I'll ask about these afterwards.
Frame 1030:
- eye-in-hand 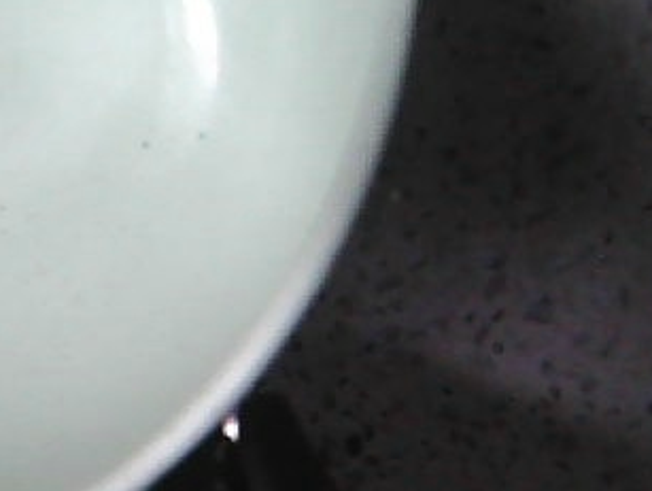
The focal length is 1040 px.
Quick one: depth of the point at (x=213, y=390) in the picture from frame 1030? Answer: 9.2 cm
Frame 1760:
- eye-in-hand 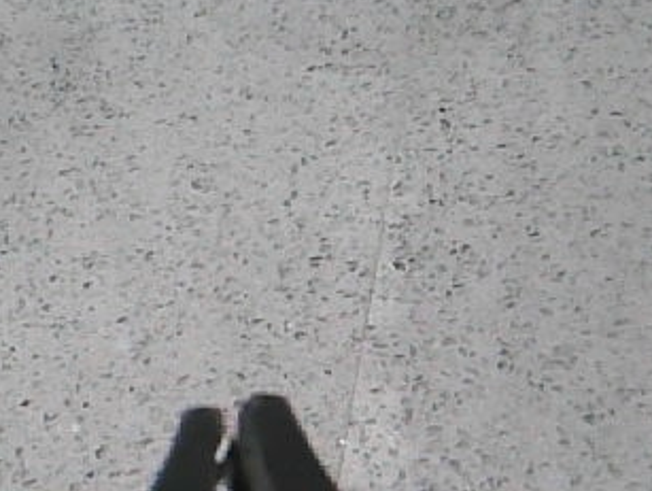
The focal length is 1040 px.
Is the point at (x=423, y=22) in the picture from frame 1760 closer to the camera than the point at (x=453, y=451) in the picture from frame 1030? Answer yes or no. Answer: no
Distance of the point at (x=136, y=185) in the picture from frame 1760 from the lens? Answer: 30.4 cm
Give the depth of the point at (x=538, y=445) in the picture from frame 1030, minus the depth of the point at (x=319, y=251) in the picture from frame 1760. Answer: -13.9 cm
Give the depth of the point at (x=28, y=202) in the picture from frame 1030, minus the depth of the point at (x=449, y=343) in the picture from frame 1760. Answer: -12.0 cm
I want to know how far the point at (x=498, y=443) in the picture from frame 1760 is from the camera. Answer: 24.5 cm
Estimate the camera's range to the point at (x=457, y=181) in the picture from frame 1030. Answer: 14.7 cm
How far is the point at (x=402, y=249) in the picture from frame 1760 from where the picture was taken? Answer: 28.2 cm
